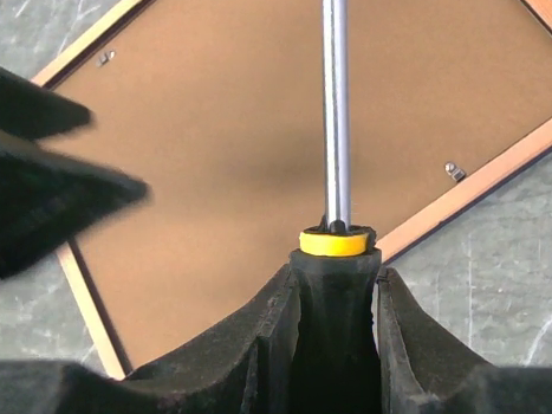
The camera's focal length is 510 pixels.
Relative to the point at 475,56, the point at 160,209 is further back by 94 mm.
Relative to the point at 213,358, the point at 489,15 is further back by 276 mm.
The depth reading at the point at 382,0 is 399 mm.
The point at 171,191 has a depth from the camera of 449 mm.
